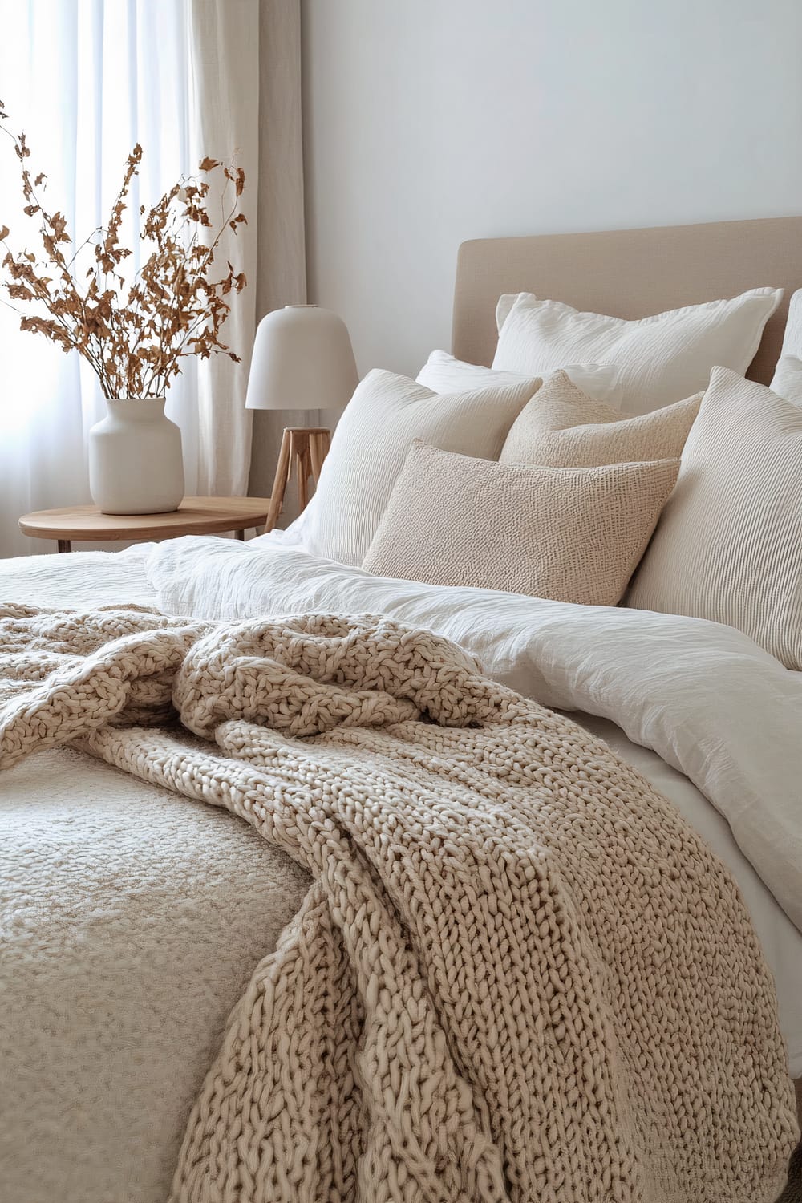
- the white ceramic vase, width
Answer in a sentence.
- The span of the white ceramic vase from edge to edge is 0.21 m.
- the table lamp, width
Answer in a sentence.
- The span of the table lamp from edge to edge is 0.24 m.
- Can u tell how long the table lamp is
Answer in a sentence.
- A ruler laid along the table lamp would read about 0.51 m.
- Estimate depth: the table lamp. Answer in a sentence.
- The camera sees the table lamp at a depth of 3.82 m.
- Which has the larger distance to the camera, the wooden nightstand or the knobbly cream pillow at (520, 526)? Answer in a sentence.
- For the wooden nightstand versus the knobbly cream pillow at (520, 526), the deeper object is the wooden nightstand.
